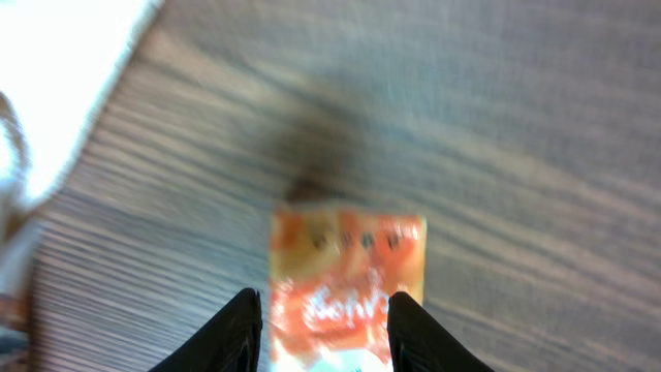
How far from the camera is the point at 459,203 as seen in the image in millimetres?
134

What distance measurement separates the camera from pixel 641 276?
138mm

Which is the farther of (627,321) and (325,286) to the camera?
(627,321)

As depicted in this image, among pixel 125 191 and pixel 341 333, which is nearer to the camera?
pixel 341 333

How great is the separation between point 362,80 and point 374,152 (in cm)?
2.8

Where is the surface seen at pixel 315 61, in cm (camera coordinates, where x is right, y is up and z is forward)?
(-0.5, 4.7, 12.8)

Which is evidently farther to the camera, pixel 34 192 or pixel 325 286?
pixel 34 192

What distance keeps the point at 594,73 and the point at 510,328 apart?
0.352 ft

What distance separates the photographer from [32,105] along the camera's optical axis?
121 mm

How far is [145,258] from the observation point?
13.9cm

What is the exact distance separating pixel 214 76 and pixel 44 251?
0.335 feet

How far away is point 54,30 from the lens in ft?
0.40

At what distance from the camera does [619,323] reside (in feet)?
0.46

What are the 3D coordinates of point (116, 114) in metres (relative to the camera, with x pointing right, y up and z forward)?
(-0.083, 0.028, 0.131)

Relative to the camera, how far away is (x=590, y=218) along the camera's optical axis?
135mm

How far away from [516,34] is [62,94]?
171 mm

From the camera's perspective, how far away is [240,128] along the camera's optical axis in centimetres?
13.2
